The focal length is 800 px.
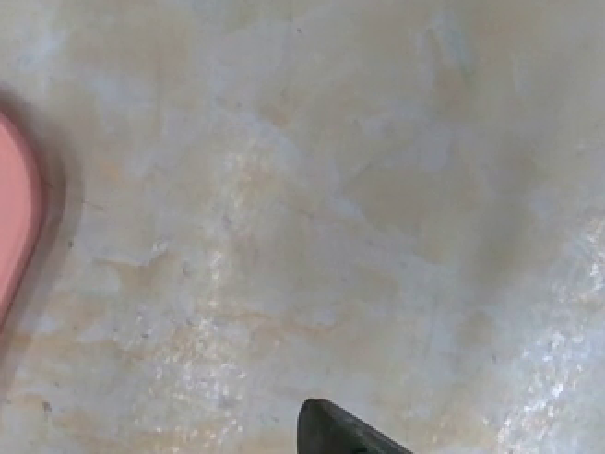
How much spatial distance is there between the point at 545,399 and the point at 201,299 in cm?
10.0

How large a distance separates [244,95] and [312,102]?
20 millimetres

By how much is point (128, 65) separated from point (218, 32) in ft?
0.097

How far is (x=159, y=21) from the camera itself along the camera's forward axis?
241 millimetres

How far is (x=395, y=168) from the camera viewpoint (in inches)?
9.22

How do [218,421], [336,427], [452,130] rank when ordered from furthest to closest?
[218,421] → [452,130] → [336,427]

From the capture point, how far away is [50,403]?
0.261m

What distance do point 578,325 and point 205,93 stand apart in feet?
0.396

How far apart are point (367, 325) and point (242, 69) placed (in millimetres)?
83

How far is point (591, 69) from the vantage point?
224 millimetres

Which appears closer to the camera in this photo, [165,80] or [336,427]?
[336,427]

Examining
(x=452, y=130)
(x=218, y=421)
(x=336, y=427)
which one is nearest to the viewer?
(x=336, y=427)

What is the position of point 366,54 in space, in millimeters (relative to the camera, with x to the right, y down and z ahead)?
(16, -47, 233)

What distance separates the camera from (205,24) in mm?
239

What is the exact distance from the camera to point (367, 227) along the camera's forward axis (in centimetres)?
23.7

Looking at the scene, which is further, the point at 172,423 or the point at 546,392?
the point at 172,423

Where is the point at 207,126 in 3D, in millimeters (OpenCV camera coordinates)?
(-29, -30, 242)

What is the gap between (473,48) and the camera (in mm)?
228

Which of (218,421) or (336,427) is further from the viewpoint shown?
(218,421)

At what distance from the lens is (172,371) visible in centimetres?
25.2

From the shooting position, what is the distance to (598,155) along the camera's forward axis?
0.226 m

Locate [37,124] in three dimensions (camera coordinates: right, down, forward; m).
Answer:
(-0.085, -0.034, 0.251)

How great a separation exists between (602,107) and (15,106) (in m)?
0.168
